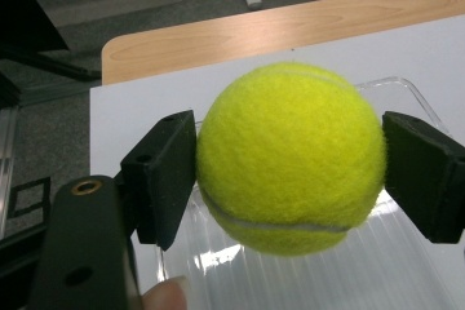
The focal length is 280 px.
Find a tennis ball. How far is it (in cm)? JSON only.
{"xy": [291, 150], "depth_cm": 6.6}
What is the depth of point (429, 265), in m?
0.187
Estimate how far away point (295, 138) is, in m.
0.066
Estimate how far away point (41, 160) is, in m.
1.040
